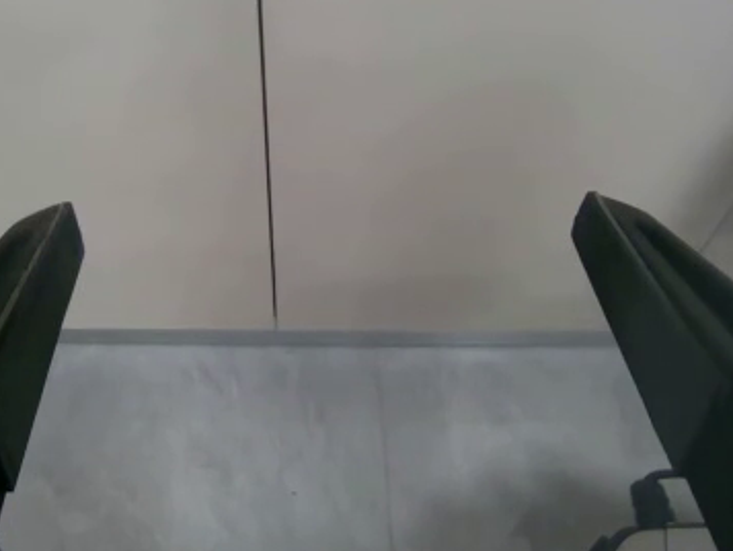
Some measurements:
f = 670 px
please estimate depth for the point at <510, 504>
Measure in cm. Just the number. 71.6
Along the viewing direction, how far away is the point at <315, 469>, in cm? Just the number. 71.2
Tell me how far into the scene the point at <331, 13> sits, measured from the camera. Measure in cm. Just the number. 40.4
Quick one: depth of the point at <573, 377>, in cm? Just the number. 81.3
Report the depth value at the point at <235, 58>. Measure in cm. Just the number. 42.1
